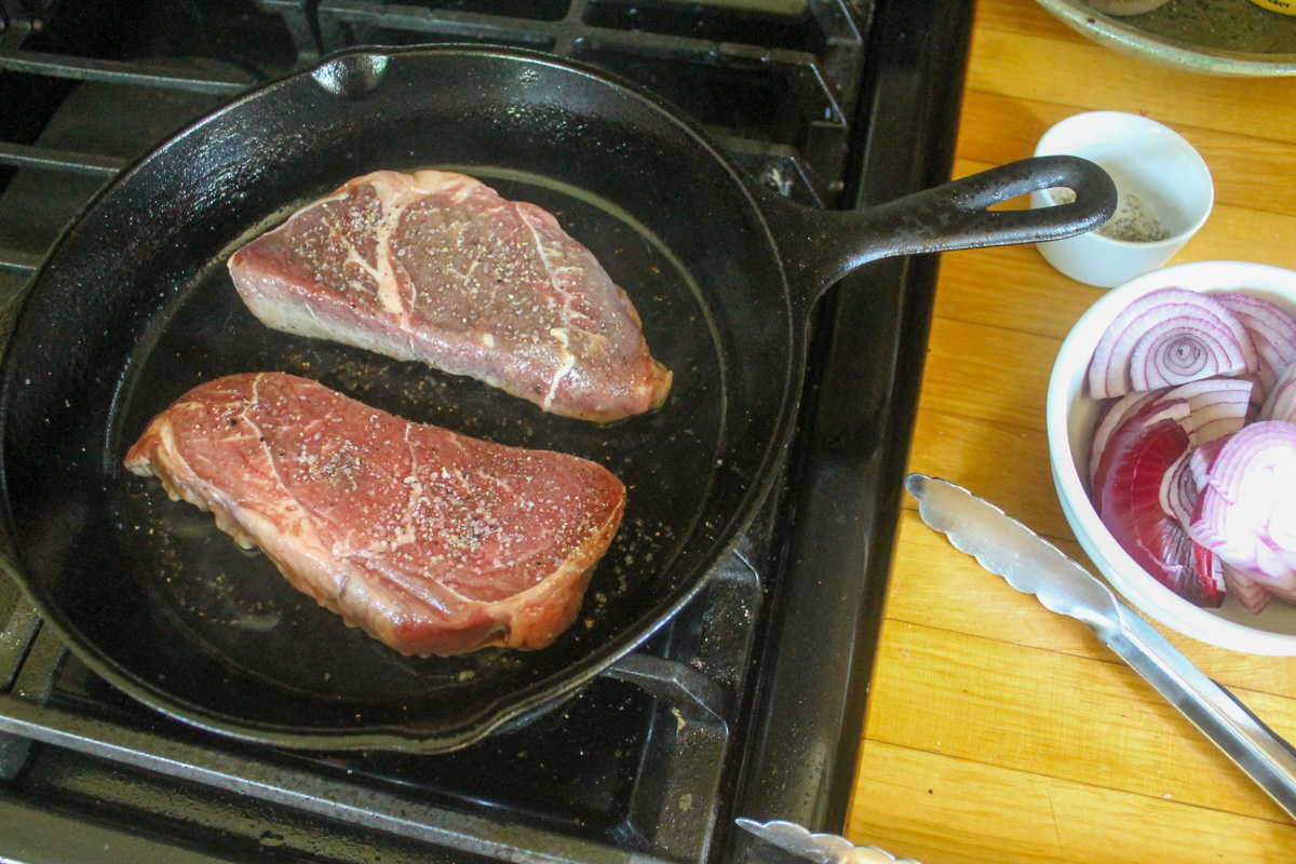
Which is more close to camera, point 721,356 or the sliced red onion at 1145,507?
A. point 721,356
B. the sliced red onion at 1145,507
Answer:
B
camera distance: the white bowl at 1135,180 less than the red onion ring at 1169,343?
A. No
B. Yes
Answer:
A
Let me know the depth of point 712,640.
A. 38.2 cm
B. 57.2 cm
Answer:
A
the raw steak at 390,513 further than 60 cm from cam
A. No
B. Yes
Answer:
A
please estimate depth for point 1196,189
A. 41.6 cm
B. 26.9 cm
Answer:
A
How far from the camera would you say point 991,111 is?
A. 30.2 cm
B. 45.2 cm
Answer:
B
